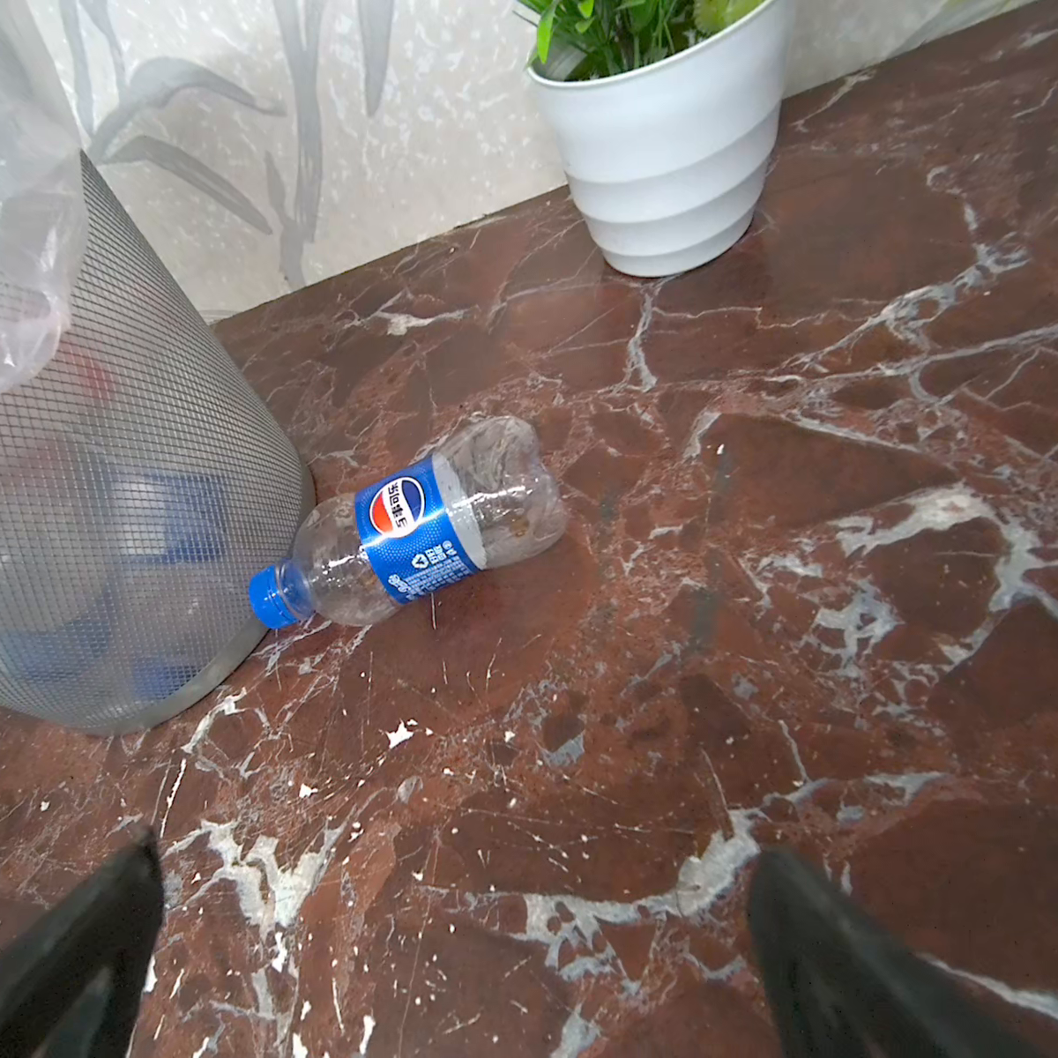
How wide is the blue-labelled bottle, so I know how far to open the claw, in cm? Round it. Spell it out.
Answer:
Five centimetres
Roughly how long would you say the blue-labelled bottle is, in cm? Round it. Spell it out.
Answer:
Sixteen centimetres
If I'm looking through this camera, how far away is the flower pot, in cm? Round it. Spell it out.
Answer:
Twenty-eight centimetres
